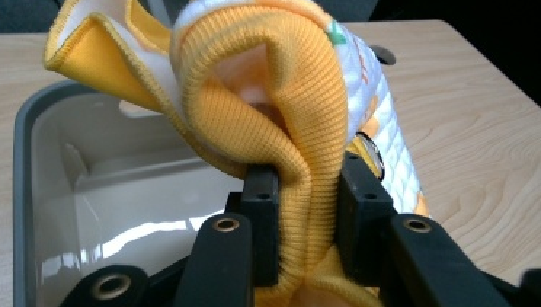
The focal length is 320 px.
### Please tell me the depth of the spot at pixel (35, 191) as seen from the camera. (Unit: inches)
6.8 in.

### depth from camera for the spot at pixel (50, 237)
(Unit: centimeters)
17.6 cm.

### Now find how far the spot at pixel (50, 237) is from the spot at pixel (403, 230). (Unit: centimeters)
19.0 cm.

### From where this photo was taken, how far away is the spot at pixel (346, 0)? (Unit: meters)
2.099 m.

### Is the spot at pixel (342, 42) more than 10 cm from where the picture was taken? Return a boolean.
False

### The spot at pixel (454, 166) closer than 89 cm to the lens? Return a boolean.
True

